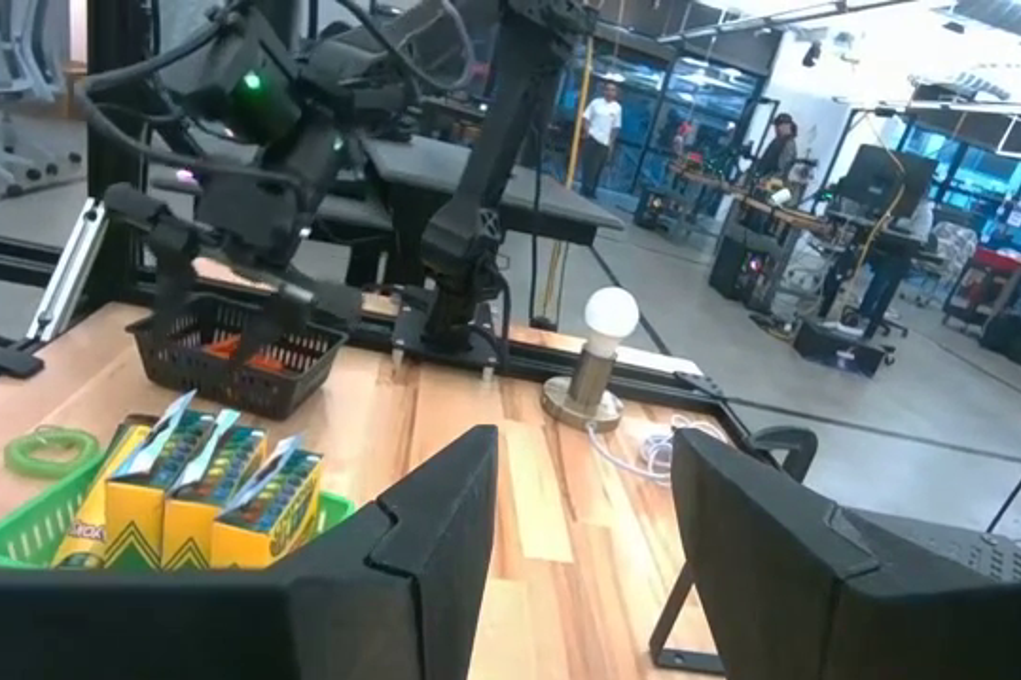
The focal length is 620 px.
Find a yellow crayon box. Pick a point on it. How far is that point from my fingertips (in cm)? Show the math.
Where the fingertips would meet: pixel (599, 449), depth ≈ 10.9 cm
Yellow crayon box: pixel (226, 463), depth ≈ 32.1 cm
Forward = object depth - fingertip depth = 32.1 - 10.9 = 21.2 cm
Right of the fingertips ≈ -17.5 cm
Down from the fingertips ≈ 4.4 cm
Total distance = √(forward² + right² + down²) = √(21.2² + (-17.5)² + 4.4²) = 27.8 cm
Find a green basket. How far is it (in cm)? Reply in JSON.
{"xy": [19, 542], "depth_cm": 31.2}
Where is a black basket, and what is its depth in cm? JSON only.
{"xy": [264, 391], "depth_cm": 52.2}
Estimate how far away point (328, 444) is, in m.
0.53
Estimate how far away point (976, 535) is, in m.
0.40
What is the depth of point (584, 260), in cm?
469.0
